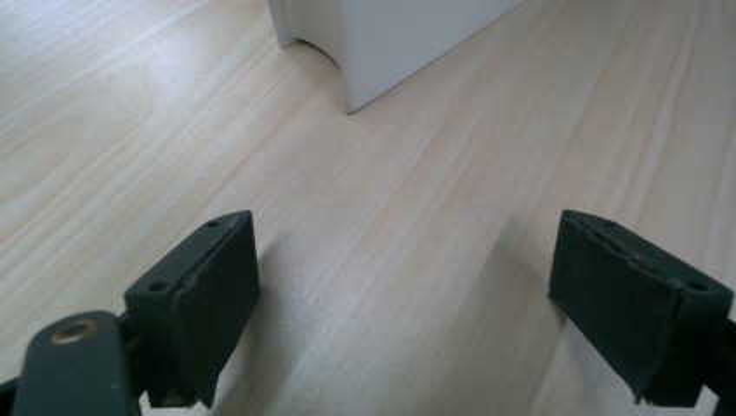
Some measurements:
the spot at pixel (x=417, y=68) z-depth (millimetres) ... 141
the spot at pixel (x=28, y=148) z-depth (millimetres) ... 125
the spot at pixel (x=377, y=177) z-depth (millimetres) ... 121
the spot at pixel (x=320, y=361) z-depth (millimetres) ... 96
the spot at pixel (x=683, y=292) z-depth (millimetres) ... 55
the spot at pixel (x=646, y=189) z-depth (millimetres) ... 119
